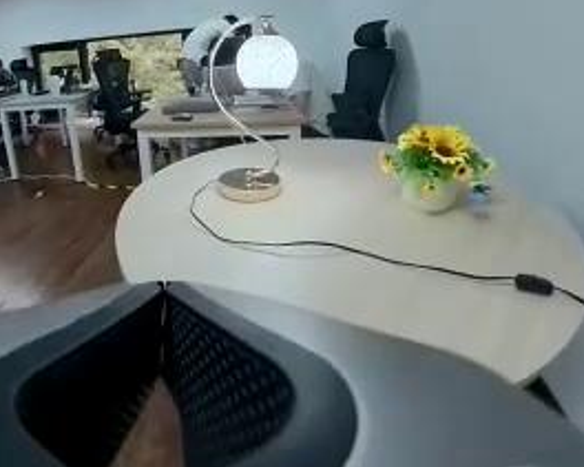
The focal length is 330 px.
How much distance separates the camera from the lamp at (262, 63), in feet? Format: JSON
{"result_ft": 2.1}
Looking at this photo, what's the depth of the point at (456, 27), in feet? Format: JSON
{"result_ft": 4.3}
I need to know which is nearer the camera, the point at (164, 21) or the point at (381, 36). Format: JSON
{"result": "point at (381, 36)"}
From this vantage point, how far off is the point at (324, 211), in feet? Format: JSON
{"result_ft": 2.3}
